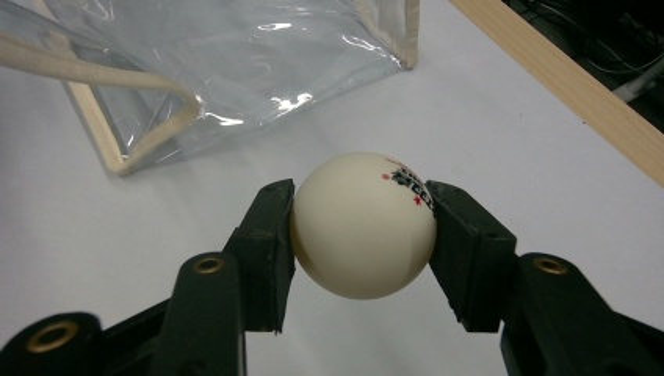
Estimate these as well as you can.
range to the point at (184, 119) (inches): 7.9
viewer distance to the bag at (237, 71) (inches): 10.5
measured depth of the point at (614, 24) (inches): 57.4
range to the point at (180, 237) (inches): 7.9
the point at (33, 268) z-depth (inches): 7.2
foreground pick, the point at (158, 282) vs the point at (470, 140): point at (158, 282)
